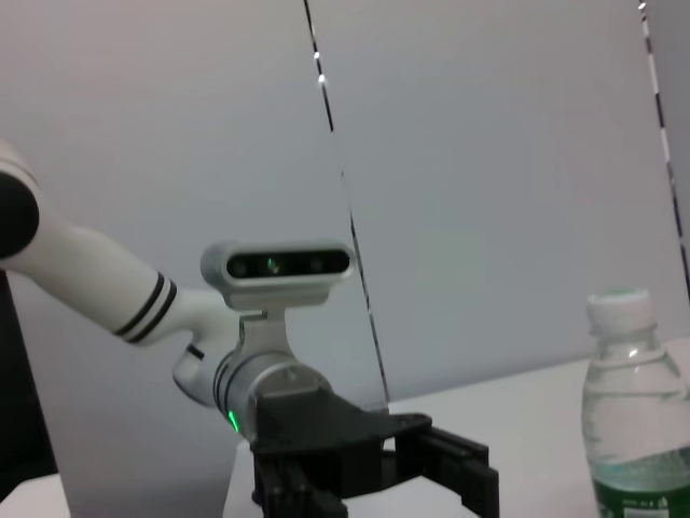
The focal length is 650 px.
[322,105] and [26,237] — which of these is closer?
[26,237]

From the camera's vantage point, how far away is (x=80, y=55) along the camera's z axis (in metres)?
0.801

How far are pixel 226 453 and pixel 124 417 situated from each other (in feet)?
0.446

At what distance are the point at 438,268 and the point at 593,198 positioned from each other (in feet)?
0.717

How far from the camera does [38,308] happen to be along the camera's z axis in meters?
0.808

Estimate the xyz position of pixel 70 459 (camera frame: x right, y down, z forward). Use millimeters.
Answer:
(-353, 249, 826)

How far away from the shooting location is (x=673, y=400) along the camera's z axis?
33.6cm

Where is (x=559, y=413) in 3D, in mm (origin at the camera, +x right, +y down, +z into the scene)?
(214, 159, 681)

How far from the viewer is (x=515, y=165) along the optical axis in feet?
2.746

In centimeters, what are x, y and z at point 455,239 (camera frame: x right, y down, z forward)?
(13.3, -2.7, 84.3)

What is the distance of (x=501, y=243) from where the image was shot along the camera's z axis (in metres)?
0.846

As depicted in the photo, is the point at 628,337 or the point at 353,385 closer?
the point at 628,337

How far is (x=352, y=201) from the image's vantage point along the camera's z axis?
0.834 metres

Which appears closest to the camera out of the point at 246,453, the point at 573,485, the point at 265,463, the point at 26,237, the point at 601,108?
the point at 265,463

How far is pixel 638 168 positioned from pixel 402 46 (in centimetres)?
34.1

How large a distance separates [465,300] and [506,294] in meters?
0.054

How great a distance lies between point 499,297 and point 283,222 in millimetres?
297

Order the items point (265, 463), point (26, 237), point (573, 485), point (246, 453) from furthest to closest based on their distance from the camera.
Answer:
point (246, 453) → point (573, 485) → point (26, 237) → point (265, 463)

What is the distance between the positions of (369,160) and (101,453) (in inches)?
19.68

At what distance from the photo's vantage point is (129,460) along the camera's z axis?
0.830 meters

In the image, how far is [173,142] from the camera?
814 mm

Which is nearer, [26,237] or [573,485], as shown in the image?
[26,237]

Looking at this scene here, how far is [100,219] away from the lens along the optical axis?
2.677 feet
